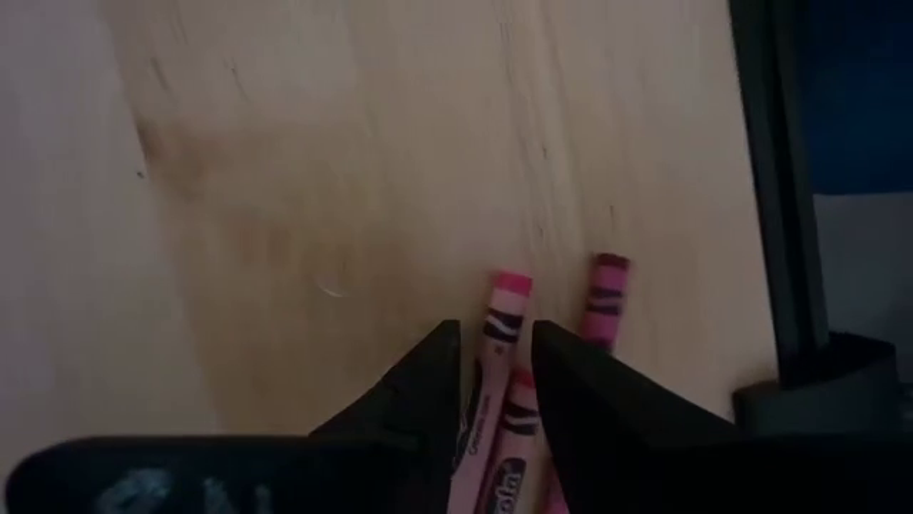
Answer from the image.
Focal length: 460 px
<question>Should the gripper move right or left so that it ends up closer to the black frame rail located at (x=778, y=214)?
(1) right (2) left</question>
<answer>(1)</answer>
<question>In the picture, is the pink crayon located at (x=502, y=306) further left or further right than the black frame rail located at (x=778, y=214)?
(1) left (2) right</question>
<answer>(1)</answer>
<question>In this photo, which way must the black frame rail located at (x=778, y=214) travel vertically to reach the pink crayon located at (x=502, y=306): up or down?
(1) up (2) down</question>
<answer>(2)</answer>
